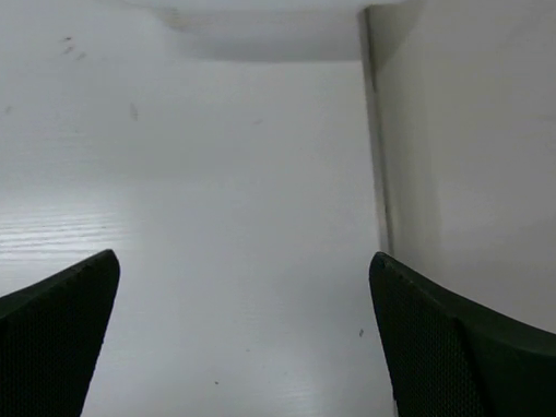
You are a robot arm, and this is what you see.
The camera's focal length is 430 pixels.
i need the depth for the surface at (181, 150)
41.1 centimeters
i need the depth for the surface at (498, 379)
6.9 centimeters
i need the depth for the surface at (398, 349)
11.8 centimeters
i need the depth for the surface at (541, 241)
26.1 centimeters
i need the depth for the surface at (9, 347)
8.2 centimeters
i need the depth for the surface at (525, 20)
26.0 centimeters
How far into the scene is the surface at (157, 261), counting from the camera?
39.8 centimeters
